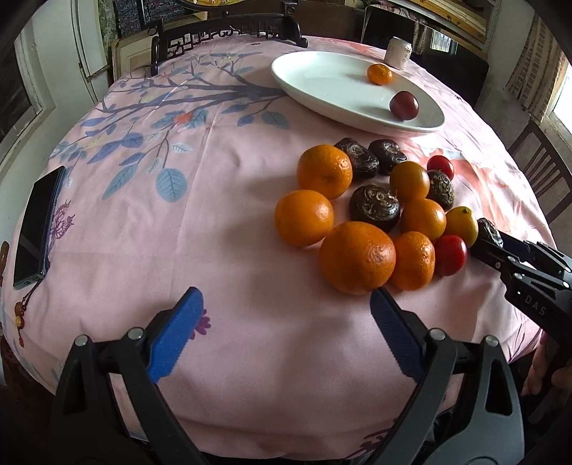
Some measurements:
Input: Is the spot at pixel (300, 113) more remote from the camera than the spot at pixel (175, 81)?
Output: No
Input: The spot at pixel (218, 45) is how far from the camera? (in millimeters)
Output: 407 millimeters
Input: So how far away from us is the spot at pixel (314, 303) in this picture? (in millimeters)
Output: 123 millimeters
